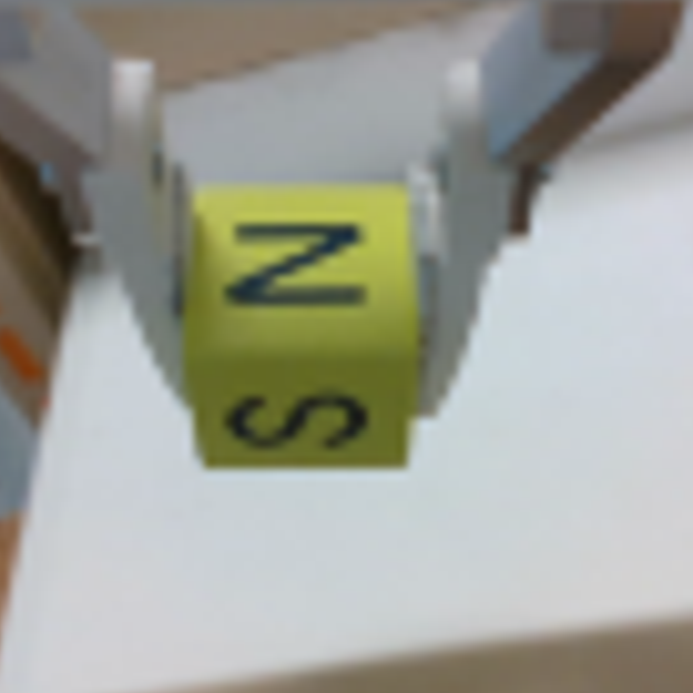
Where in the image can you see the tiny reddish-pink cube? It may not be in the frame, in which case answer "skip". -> skip
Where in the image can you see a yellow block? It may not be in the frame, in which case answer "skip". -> [300, 331]
